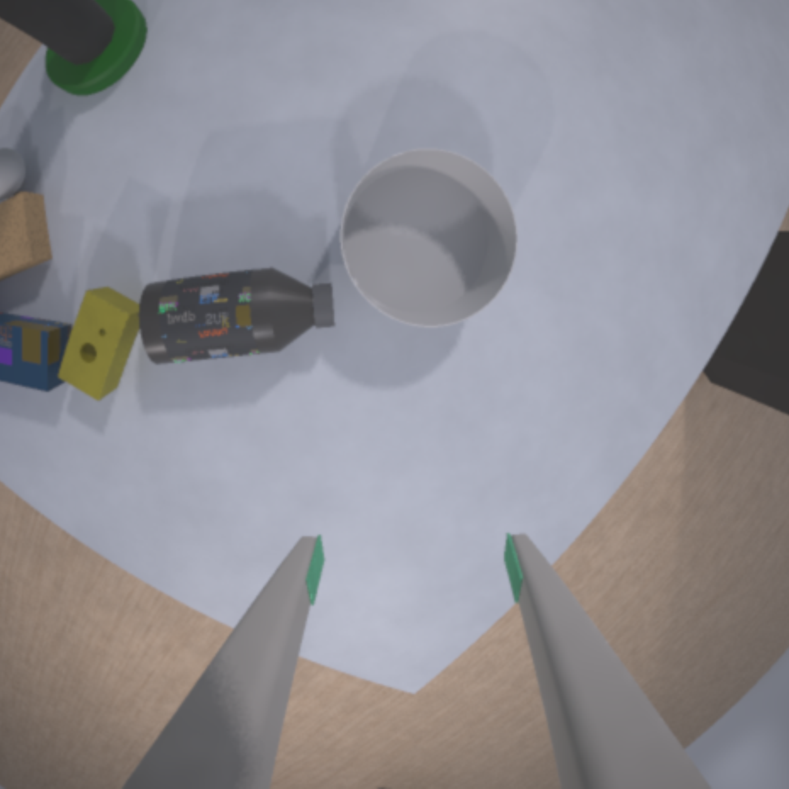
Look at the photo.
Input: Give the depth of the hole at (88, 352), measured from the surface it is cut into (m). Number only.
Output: 0.009
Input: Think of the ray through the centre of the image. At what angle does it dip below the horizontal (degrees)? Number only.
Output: 71
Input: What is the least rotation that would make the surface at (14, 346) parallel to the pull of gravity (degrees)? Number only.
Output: 90
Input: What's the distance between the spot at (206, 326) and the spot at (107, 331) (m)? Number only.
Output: 0.085
